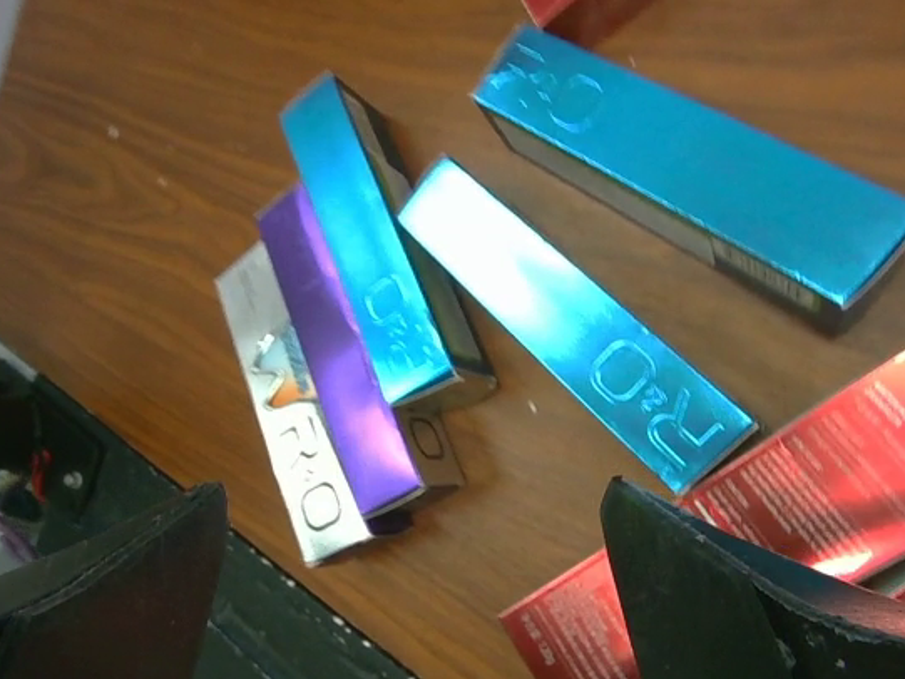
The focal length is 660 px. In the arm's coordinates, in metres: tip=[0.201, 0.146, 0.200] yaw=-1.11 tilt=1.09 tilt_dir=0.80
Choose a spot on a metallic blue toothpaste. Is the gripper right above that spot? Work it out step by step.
Metallic blue toothpaste: at (646, 393)
Spot straight below the gripper: (631, 487)
Gap right in the image ≈ 0.020 m
Gap up in the image ≈ 0.037 m
Image right, in the arm's axes = (cos(yaw), sin(yaw)) = (cos(-1.11), sin(-1.11)) = (0.445, -0.896)
Image up, in the arm's axes = (-sin(yaw), cos(yaw)) = (0.896, 0.445)
Move = gap right × image right + gap up × image up = 0.020 × (0.445, -0.896) + 0.037 × (0.896, 0.445) = (0.042, -0.001) m
Goal = tip + move = (0.201, 0.146) + (0.042, -0.001) = (0.243, 0.145) m
Length of the move = √(0.042² + (-0.001)²) = 0.042 m
Lined up (within 0.02 m)? 0.042 ≥ 0.02, so no
